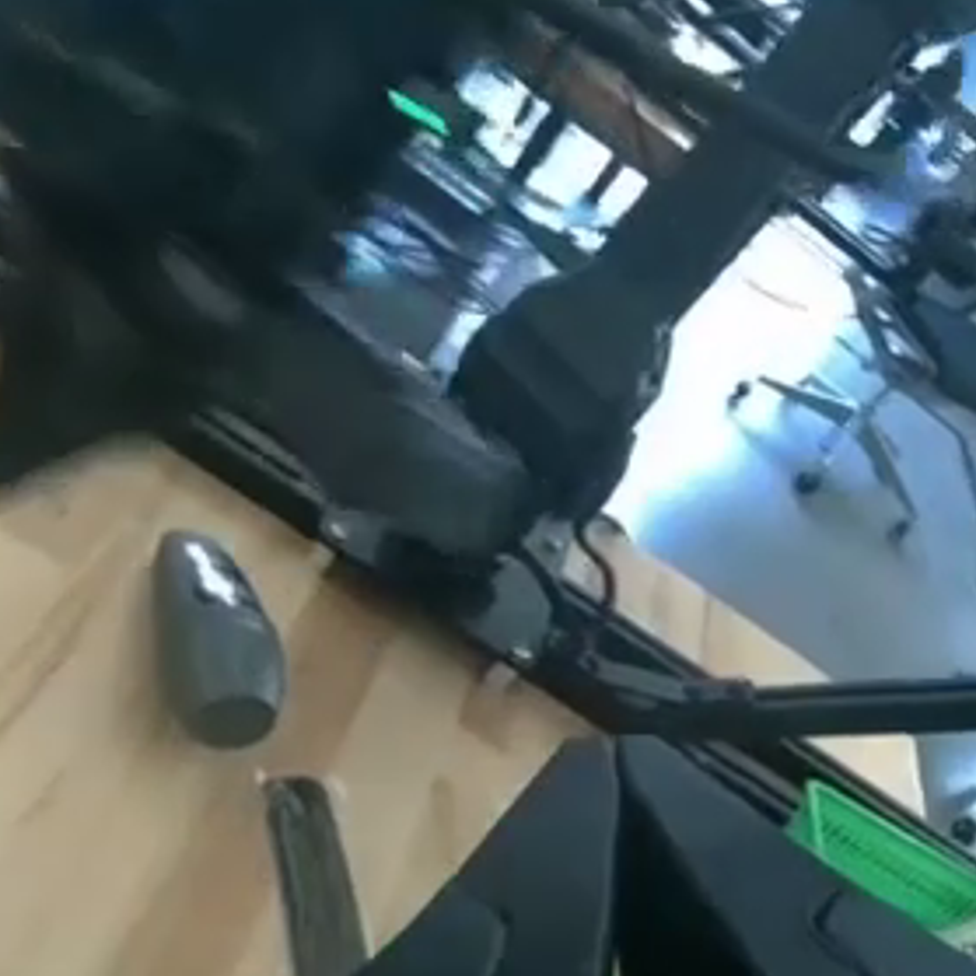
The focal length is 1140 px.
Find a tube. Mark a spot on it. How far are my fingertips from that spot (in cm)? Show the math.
Where the fingertips would meet: at (626, 790), depth ~ 11.0 cm
Tube: at (218, 634), depth ~ 43.8 cm
Forward = object depth - fingertip depth = 43.8 - 11.0 = 32.8 cm
Right of the fingertips ~ -12.7 cm
Down from the fingertips ~ -0.2 cm
Total distance = sqrt(forward**2 + right**2 + down**2) = sqrt(32.8**2 + (-12.7)**2 + (-0.2)**2) = 35.2 cm
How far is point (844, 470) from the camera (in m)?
3.542
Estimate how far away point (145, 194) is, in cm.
21.6
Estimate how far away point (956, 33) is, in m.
0.434
